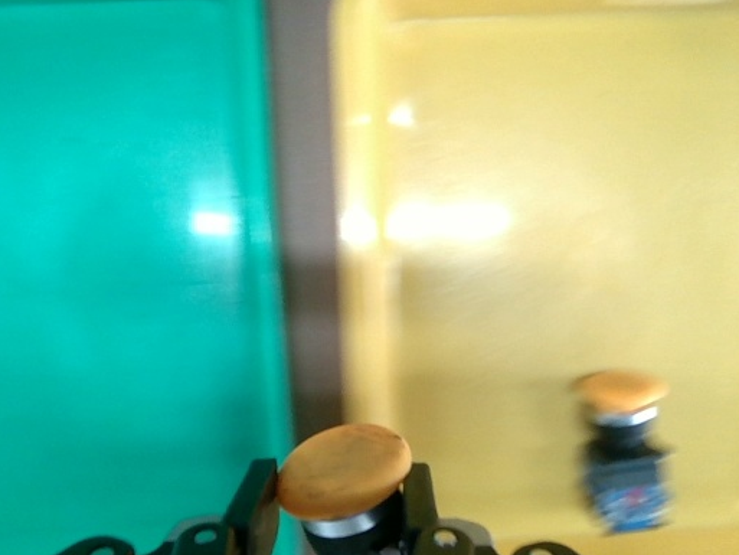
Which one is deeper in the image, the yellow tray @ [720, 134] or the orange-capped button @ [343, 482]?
yellow tray
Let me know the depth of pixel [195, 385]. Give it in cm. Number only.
29.9
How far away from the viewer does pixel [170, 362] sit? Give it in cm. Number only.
29.8
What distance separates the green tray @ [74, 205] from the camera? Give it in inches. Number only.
11.5
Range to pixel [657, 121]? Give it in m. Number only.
0.294
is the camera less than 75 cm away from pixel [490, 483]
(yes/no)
Yes.
